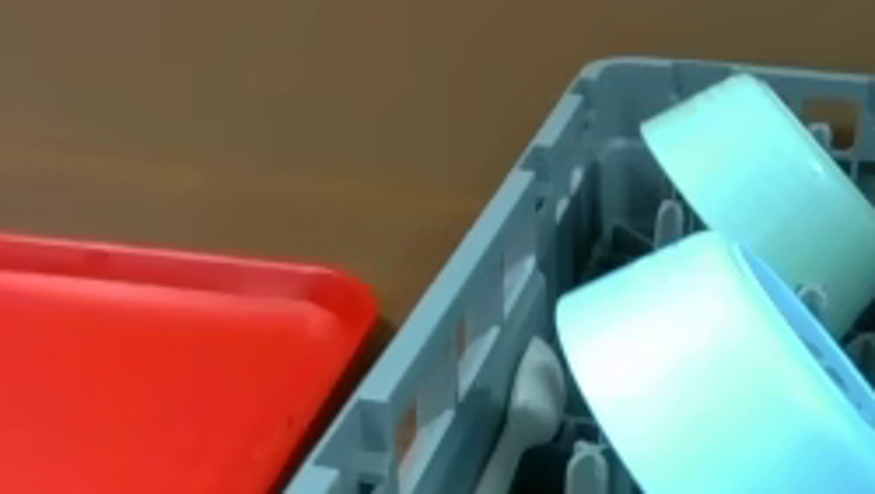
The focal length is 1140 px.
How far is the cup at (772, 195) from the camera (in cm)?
42.5
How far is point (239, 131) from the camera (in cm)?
68.2
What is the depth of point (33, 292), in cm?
53.5
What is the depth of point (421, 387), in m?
0.310
